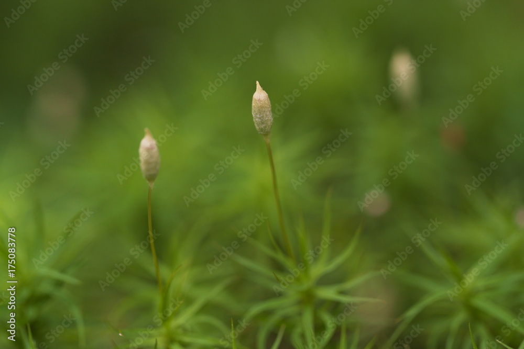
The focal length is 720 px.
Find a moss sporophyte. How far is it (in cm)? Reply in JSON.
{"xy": [151, 177], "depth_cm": 8.0}
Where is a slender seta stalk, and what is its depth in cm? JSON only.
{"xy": [265, 131], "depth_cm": 8.1}
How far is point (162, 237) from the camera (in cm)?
10.3
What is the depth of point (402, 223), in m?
0.104
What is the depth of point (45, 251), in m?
0.088
